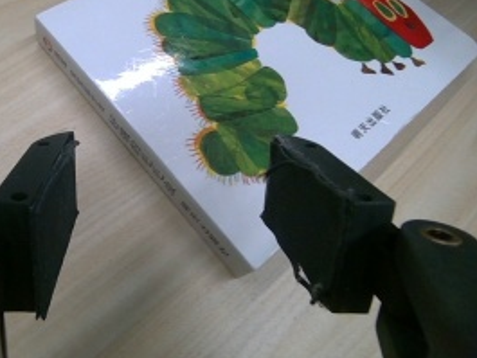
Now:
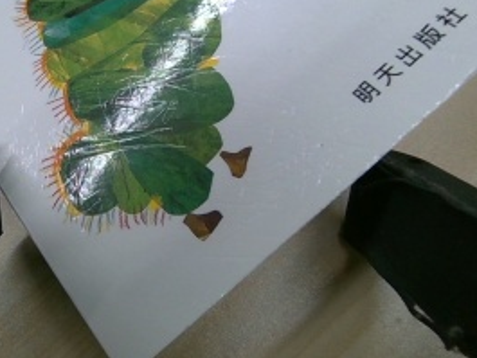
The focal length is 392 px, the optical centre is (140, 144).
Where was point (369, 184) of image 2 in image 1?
on the gripper
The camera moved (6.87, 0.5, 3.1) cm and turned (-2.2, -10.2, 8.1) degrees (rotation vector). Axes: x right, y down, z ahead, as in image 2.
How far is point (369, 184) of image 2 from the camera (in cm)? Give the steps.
In image 1: it moves with the camera, so can't triangulate
Depth by eye: about 7.7 cm
